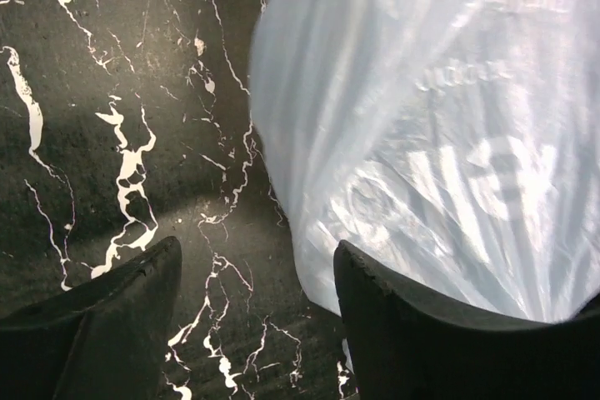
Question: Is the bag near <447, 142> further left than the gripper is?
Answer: No

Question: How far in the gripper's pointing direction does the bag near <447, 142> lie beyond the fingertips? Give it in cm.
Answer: 7.1

